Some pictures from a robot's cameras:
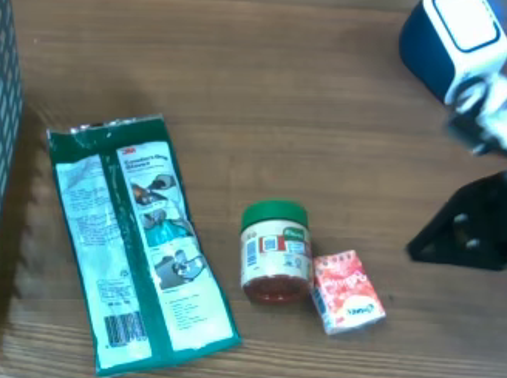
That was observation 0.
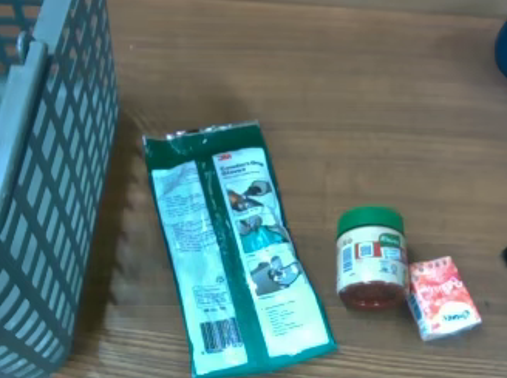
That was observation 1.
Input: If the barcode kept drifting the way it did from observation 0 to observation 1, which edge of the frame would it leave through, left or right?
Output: right
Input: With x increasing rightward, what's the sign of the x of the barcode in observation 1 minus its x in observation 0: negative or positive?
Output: positive
